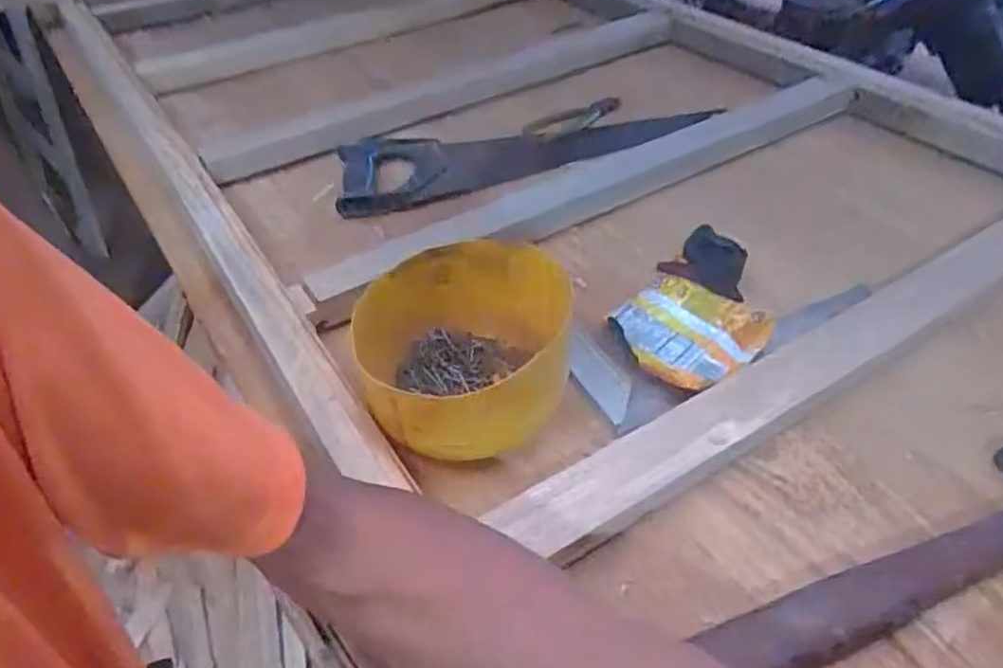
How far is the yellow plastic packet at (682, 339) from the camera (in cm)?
53.5
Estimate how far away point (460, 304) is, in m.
0.46
